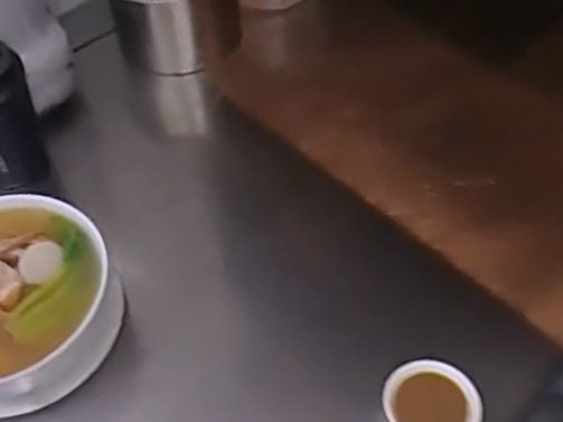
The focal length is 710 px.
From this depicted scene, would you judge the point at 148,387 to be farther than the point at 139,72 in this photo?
Yes

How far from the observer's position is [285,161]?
785 millimetres

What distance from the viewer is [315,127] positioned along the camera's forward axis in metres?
0.795

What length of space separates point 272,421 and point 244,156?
39.1cm

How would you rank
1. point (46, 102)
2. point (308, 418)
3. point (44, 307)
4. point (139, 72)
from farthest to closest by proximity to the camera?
point (308, 418)
point (139, 72)
point (46, 102)
point (44, 307)

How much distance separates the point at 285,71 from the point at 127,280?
0.342 meters

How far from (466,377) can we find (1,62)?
1.681ft

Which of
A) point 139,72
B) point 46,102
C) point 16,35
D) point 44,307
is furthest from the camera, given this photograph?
point 139,72

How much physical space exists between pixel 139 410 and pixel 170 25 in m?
0.540

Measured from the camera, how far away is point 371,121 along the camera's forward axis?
809 millimetres

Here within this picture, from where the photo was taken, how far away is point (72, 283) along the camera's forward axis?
22.99 inches

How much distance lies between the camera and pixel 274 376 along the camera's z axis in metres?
0.957

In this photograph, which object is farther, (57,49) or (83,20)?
(83,20)

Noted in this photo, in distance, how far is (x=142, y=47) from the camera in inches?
33.30

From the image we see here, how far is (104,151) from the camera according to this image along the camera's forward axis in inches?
32.65

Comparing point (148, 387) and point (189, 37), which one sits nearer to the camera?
point (189, 37)

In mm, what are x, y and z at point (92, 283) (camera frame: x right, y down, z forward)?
(-155, 60, 579)

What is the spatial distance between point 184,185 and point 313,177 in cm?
16.5

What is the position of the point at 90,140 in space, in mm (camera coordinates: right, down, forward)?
(-225, -83, 830)

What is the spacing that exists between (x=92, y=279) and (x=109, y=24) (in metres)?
0.440

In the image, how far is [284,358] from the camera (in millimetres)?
935

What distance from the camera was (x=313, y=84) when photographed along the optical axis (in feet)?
2.743

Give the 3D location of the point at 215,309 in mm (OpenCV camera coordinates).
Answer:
(-84, 125, 901)
